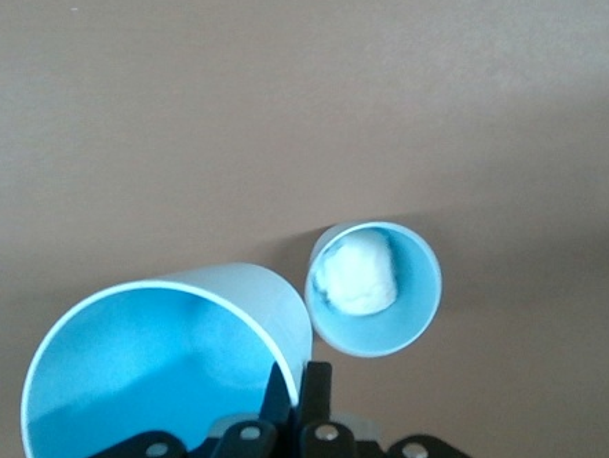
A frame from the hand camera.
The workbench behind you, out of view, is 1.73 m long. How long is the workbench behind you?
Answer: 1.73 m
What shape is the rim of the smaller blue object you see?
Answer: Its rim is round.
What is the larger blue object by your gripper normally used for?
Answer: Holding drinks
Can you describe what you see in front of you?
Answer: I see two light blue cups against a plain brownish-grey surface, a larger one at my black gripper and a smaller one beside it. The smaller cup has a soft-looking white lump inside, and no contents are visible in the part of the larger cup I can see.
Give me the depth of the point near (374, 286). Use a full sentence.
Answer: The distance from the camera to the point near (374, 286) is 356 mm.
